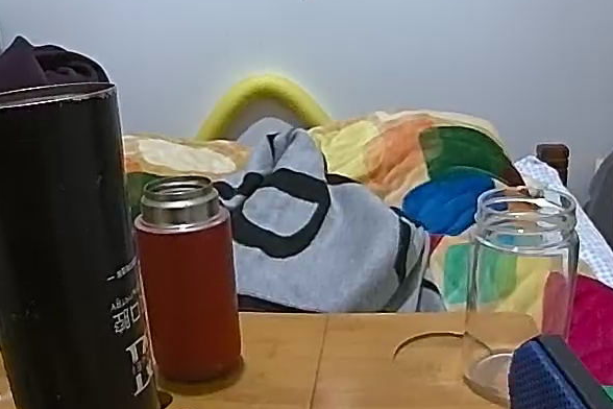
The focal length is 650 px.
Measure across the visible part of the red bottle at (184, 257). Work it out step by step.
Actual size ≈ 13.2 cm
Endpoints: (177, 178), (197, 381)
Size in the image = sqrt((197 - 177)^2 + (381 - 178)^2) = 204 px
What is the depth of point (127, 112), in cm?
203.0
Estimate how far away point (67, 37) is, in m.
1.989
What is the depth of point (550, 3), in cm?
168.0
